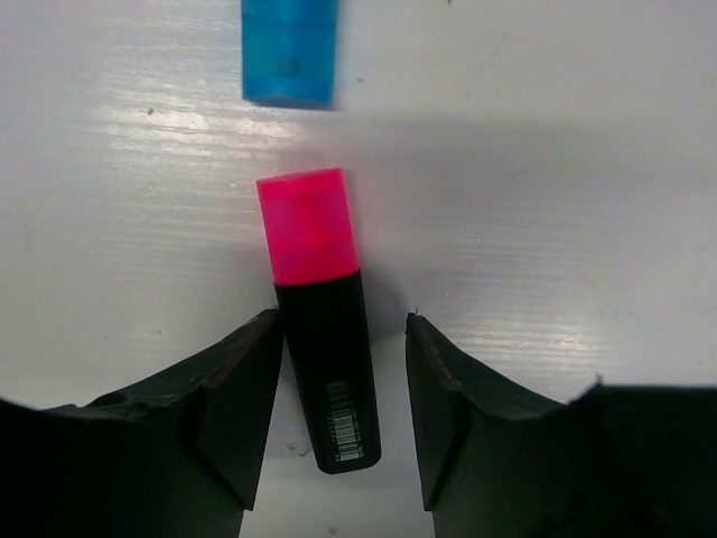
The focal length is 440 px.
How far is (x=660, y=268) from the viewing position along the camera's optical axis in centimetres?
15.5

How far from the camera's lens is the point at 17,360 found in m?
0.14

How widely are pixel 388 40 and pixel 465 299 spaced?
86mm

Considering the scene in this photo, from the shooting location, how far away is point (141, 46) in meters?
0.12

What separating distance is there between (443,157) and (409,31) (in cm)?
3.8

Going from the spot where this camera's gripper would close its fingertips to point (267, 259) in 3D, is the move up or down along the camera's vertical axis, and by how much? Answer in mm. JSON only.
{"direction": "up", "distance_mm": 21}

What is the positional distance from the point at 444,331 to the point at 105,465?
0.387ft

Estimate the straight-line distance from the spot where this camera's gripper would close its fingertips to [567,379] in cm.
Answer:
8.8

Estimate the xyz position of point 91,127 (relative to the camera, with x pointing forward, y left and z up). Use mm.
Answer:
(129, 79, 43)

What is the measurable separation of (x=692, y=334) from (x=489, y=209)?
0.10 meters

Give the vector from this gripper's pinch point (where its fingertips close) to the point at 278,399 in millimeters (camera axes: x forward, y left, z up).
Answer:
(6, 22, -28)

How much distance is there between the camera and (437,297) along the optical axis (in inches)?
5.93

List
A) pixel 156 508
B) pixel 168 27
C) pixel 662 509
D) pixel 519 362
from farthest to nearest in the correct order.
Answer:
pixel 519 362
pixel 168 27
pixel 156 508
pixel 662 509

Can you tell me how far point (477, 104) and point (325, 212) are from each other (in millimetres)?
59

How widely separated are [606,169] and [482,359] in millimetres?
76

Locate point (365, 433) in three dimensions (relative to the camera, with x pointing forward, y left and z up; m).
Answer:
(0.148, -0.002, -0.054)

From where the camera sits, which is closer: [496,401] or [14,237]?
[496,401]

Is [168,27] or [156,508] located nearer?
[156,508]

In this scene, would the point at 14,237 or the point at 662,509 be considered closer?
the point at 662,509

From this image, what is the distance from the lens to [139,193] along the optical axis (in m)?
0.14

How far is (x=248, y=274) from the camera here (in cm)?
14.3

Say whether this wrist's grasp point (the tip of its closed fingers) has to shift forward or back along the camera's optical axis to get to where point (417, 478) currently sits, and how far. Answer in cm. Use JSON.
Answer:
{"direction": "forward", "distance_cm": 1.9}

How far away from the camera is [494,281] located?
0.15m

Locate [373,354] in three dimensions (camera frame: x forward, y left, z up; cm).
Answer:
(15.4, -0.5, -2.9)

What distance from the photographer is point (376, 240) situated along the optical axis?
144 mm

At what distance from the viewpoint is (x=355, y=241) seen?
0.471ft

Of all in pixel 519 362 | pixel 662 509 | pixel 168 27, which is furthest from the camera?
pixel 519 362
